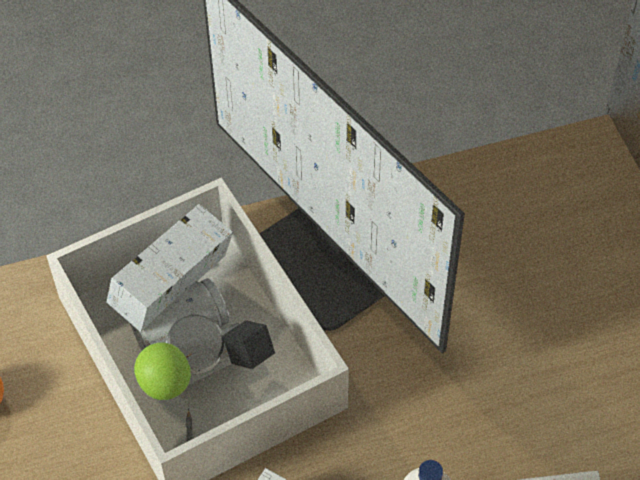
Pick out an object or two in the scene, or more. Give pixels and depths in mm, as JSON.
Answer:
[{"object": "monitor", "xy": [333, 185], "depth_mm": 2013}, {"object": "box", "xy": [169, 267], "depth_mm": 2039}]

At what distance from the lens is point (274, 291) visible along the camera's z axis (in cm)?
212.9

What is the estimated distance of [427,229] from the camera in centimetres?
183.4

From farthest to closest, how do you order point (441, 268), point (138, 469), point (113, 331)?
point (113, 331), point (138, 469), point (441, 268)

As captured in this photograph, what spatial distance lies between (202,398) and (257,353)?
0.127 meters

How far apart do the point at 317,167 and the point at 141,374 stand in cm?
39.6

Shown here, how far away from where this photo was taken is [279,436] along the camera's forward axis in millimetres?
2025

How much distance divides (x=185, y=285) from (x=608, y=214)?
71.9 centimetres

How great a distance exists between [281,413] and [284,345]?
184 millimetres

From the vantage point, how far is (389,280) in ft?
6.672

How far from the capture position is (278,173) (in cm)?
216.6

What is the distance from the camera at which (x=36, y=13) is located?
372.2 cm

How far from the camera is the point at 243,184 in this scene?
3.385 m

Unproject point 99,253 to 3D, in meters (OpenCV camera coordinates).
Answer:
(-0.344, 0.021, 2.138)

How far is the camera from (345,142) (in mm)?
1898

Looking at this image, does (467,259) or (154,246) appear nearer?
(154,246)

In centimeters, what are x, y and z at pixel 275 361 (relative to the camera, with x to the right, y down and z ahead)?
(-6.9, 18.8, 211.8)

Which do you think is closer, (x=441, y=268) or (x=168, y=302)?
(x=441, y=268)
